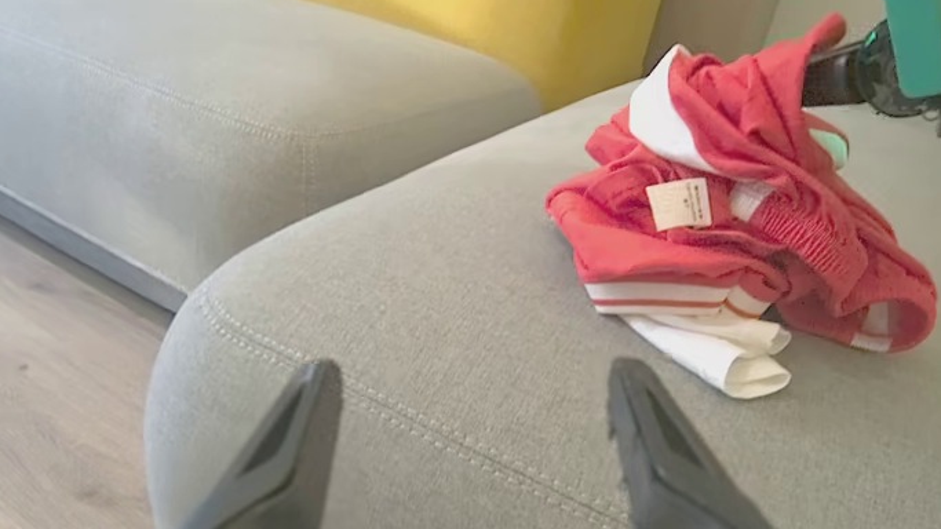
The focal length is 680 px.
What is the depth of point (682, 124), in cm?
34.7
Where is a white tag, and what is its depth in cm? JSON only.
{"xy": [677, 197], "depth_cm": 33.9}
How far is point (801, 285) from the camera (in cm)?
35.3
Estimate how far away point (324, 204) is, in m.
0.69
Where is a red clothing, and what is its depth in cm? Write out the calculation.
Location: (792, 252)
Opposite edges: (577, 272), (843, 180)
Apparent size = sqrt((843 - 577)^2 + (272 - 180)^2) = 281 px
Real size ≈ 14.1 cm
Distance from the camera = focal length * real size / apparent size = 680 * 14.1 / 281 = 34.1 cm
